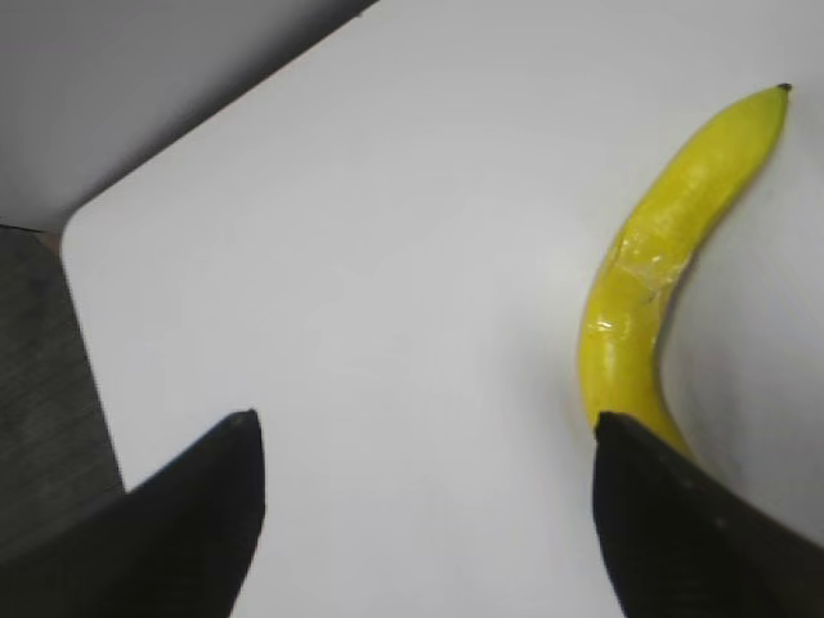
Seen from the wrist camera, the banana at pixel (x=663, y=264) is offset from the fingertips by 97 millimeters right.
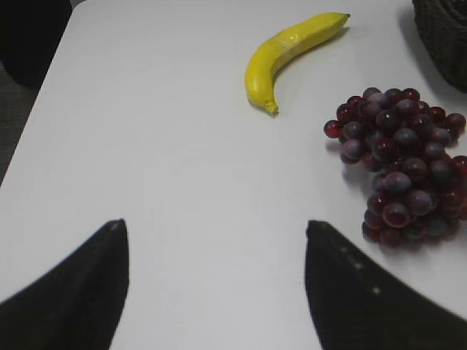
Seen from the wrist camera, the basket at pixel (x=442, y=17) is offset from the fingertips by 210 millimeters right.
